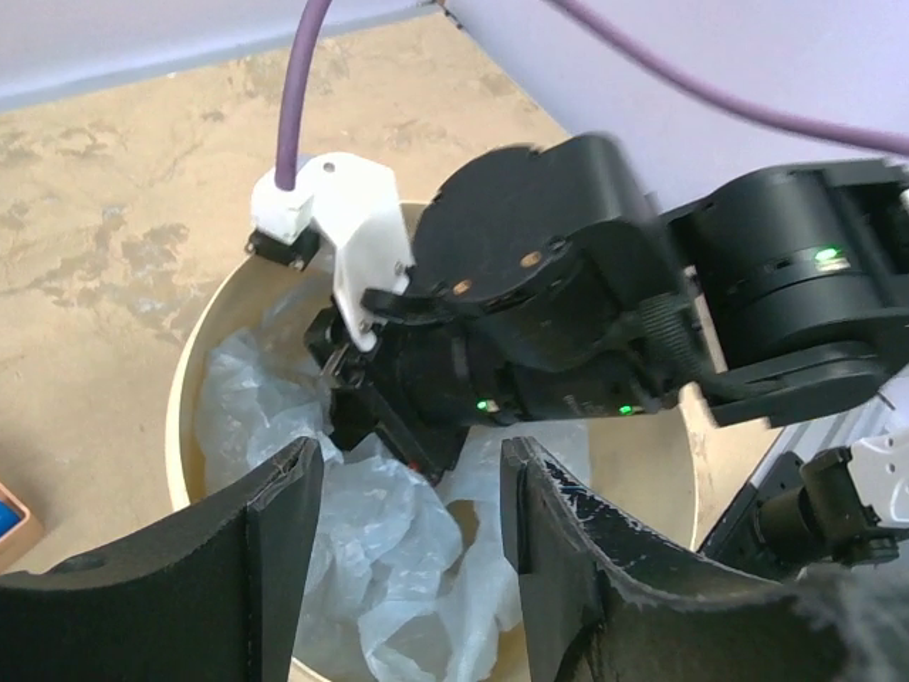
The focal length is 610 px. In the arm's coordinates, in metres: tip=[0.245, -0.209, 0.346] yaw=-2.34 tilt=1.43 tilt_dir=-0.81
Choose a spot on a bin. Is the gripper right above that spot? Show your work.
Bin: pixel (644, 476)
Spot straight below the gripper: (283, 643)
Error right in the image ≈ 0.149 m
Error up in the image ≈ 0.056 m
Image right, in the arm's axes = (cos(yaw), sin(yaw)) = (cos(-2.34), sin(-2.34)) = (-0.696, -0.718)
Image up, in the arm's axes = (-sin(yaw), cos(yaw)) = (0.718, -0.696)
Move = error right * image right + error up * image up = 0.149 * (-0.696, -0.718) + 0.056 * (0.718, -0.696) = (-0.063, -0.146) m
New position = tip + move = (0.245, -0.209) + (-0.063, -0.146) = (0.182, -0.355) m
Length of the move = sqrt((-0.063)^2 + (-0.146)^2) = 0.159 m
Lined up (within 0.02 m)? 0.159 >= 0.02, so no
